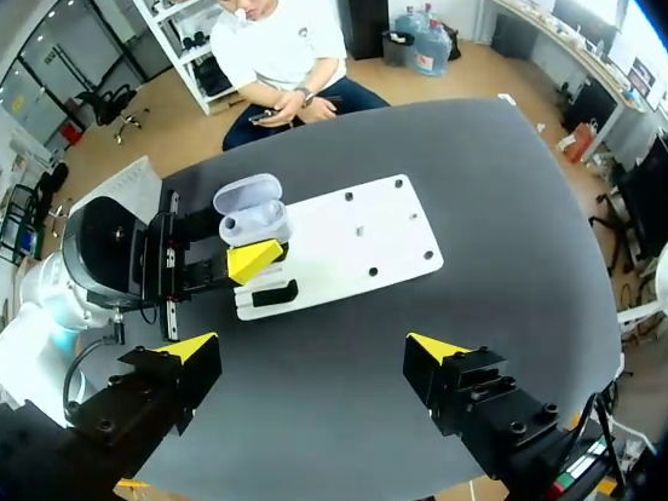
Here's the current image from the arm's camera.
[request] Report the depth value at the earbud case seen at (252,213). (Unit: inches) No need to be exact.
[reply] The earbud case seen at (252,213) sits about 7 inches away.
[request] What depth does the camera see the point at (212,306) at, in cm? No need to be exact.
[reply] About 36 centimeters from the camera.
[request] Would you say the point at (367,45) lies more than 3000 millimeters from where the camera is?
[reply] No.
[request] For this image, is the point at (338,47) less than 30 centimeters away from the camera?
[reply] No.
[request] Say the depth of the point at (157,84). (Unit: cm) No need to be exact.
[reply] Around 230 centimeters.
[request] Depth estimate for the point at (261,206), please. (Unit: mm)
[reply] Close to 170 millimeters.
